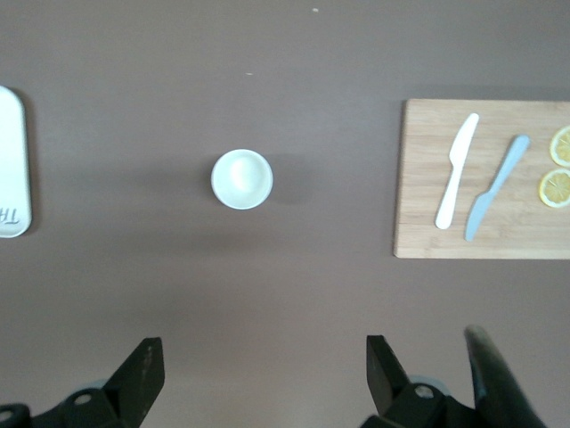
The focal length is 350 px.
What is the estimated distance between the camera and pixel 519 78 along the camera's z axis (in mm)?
500

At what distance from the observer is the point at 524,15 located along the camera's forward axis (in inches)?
19.09

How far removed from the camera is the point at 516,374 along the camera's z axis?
1.943 feet

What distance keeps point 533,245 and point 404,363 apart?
0.928ft

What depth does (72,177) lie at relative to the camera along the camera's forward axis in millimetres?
514

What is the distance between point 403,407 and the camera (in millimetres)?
98

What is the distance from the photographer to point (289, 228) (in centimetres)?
53.6

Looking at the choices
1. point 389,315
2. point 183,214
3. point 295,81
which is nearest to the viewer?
point 295,81

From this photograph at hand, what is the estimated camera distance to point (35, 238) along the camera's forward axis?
0.531 metres

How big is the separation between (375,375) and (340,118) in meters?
0.428

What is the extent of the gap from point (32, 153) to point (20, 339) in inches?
12.05

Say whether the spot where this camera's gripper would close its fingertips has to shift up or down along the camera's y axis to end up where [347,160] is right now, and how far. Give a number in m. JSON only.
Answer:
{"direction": "up", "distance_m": 0.143}

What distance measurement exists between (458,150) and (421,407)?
0.489 metres

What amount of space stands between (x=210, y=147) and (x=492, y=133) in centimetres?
41.8

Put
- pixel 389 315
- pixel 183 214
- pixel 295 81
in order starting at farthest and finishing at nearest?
pixel 389 315
pixel 183 214
pixel 295 81

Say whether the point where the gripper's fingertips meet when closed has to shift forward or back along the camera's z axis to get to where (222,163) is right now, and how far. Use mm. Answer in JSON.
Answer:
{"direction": "forward", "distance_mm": 340}

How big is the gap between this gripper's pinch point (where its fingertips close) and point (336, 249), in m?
0.389

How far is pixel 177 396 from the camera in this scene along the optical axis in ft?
1.926

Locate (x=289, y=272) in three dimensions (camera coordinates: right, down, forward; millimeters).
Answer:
(4, 90, 549)

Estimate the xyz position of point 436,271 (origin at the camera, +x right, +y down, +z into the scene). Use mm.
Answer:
(241, 90, 553)

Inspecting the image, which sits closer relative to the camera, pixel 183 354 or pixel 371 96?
pixel 371 96

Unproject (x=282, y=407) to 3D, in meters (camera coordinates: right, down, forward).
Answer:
(-0.008, 0.334, 0.595)

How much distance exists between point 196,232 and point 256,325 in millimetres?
181

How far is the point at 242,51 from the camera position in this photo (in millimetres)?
486

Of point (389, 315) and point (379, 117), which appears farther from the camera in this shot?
point (389, 315)

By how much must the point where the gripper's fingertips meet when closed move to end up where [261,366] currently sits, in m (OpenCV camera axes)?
(-0.033, 0.194, 0.415)

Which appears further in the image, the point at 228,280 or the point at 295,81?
the point at 228,280
